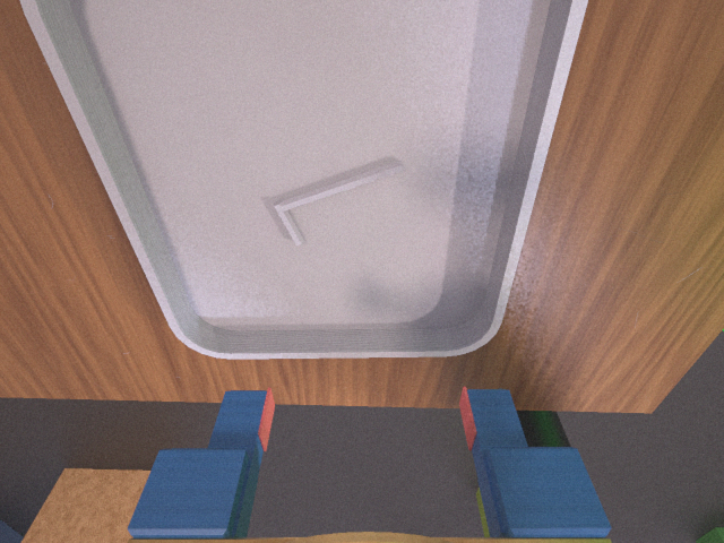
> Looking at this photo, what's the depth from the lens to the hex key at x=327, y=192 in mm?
roughly 252 mm
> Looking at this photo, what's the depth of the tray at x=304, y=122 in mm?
roughly 231 mm
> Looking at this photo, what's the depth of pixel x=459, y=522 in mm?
roughly 2317 mm
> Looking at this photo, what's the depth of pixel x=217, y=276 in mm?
roughly 303 mm
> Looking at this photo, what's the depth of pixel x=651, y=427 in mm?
roughly 1681 mm
